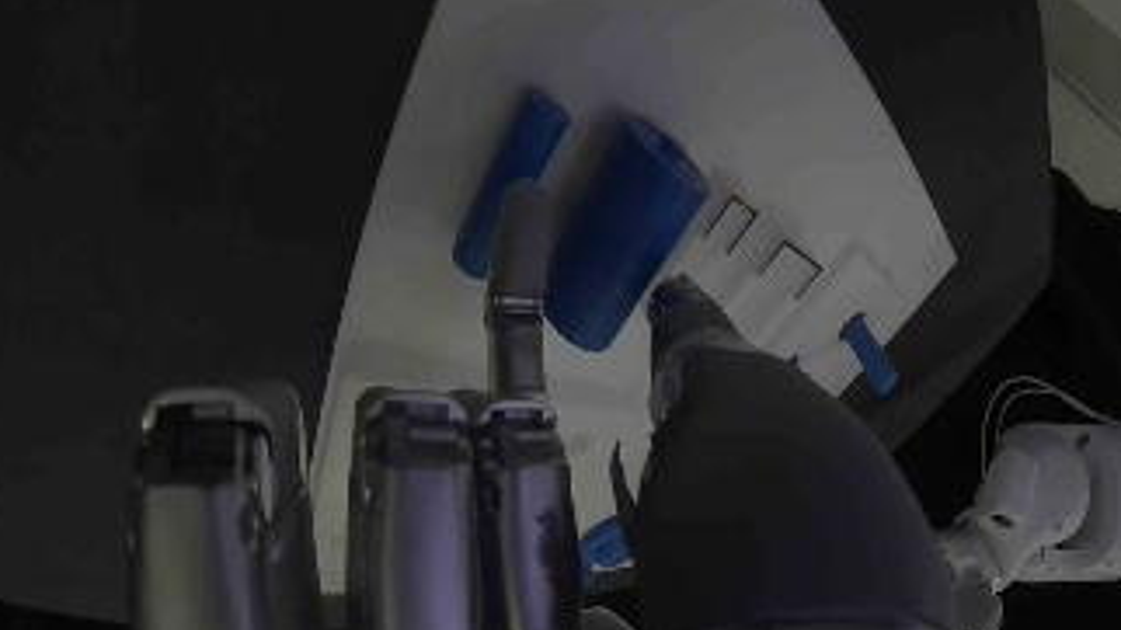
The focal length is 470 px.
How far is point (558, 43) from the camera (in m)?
0.125
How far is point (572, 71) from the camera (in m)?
0.131
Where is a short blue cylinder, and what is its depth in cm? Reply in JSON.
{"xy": [642, 189], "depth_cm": 13.2}
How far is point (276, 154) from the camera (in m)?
0.117
